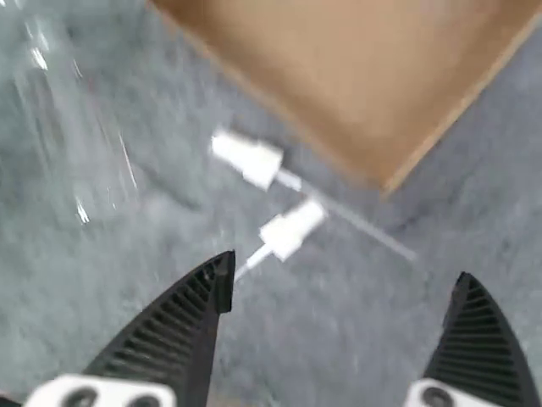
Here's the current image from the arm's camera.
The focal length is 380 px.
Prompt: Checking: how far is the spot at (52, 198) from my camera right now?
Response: Roughly 23.8 centimeters.

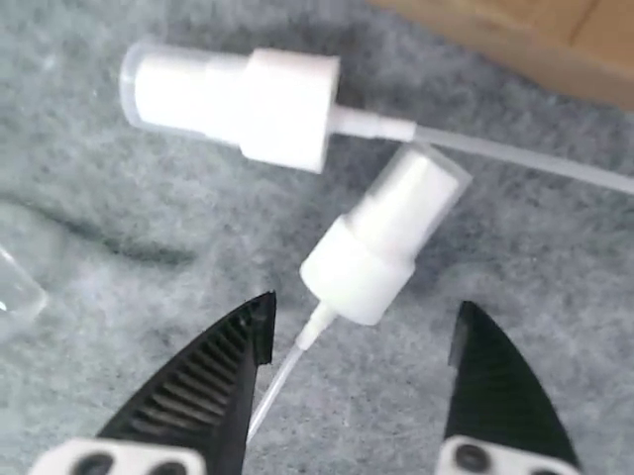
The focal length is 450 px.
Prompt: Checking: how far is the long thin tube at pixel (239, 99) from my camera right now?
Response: Roughly 9.2 centimeters.

